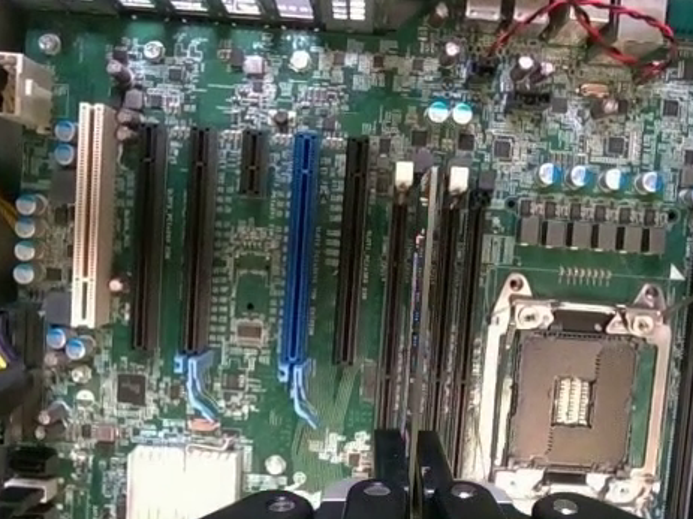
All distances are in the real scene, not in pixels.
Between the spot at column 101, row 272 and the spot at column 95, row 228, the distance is 18mm.
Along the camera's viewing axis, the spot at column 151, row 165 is 232mm out.
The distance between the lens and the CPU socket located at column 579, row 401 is 239mm.
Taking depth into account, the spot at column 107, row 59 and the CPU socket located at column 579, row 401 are 237mm apart.
